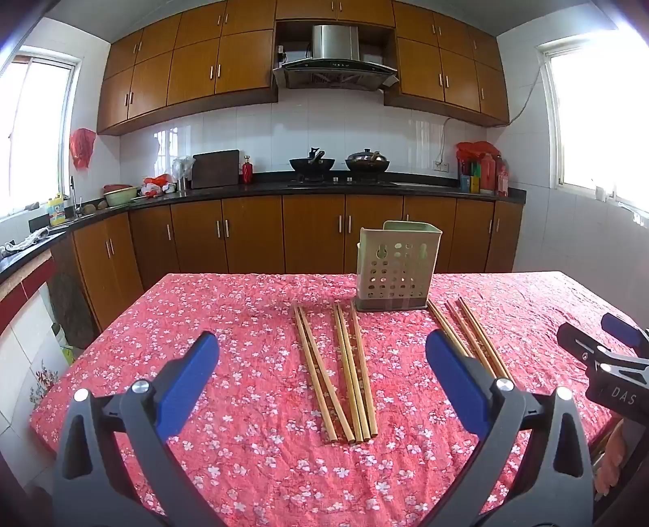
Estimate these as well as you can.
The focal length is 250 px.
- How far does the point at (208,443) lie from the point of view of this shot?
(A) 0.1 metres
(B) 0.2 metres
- (B) 0.2 metres
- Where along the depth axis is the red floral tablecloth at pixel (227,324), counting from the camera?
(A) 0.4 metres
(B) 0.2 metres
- (A) 0.4 metres
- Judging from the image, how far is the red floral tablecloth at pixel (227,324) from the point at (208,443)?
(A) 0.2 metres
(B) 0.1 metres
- (A) 0.2 metres
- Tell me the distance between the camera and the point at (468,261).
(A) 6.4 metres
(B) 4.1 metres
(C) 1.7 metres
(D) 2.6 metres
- (C) 1.7 metres
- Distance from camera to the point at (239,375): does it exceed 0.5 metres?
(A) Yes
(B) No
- (B) No
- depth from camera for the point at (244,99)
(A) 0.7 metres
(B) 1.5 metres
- (B) 1.5 metres
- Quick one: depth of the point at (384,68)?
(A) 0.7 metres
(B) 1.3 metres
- (B) 1.3 metres
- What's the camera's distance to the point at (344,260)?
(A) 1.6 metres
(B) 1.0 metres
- (A) 1.6 metres
